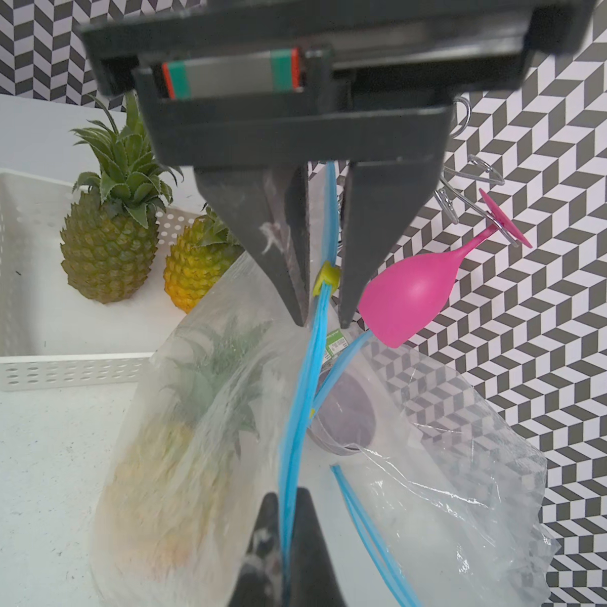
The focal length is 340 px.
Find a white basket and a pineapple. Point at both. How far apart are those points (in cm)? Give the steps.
White basket: at (46, 338), depth ≈ 37.8 cm
Pineapple: at (110, 222), depth ≈ 34.7 cm
Gap in the image plane ≈ 14.1 cm
Depth gap = 37.8 - 34.7 = 3.1 cm
Total distance = √(gap in the image plane² + depth gap²) = √(14.1² + 3.1²) = 14.4 cm
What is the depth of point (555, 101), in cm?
40.7
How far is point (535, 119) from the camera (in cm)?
42.3
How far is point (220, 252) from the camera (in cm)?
40.3
